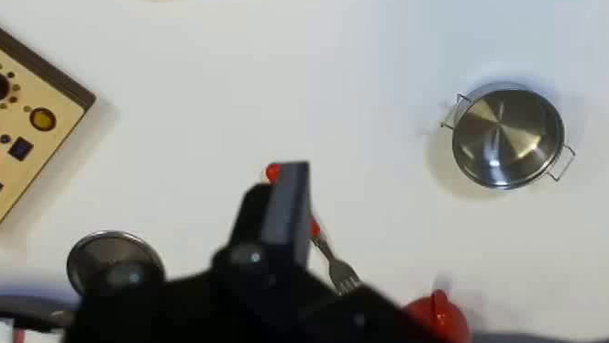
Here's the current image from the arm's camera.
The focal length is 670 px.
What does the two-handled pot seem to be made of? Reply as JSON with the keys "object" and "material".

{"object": "two-handled pot", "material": "metal"}

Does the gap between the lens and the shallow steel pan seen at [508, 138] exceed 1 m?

No.

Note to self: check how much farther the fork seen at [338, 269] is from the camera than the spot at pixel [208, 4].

0.112 m.

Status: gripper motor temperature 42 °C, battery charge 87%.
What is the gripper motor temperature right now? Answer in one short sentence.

The gripper motor temperature is 42 °C.

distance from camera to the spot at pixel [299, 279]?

0.113 m.

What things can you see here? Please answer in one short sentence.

I can see a two-handled metal pot, a round metal lid or dish, a fork, a red object, part of a wooden panel and a dark gripper on a white surface.

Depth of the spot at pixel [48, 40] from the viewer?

0.617 m.

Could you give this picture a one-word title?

Cookware

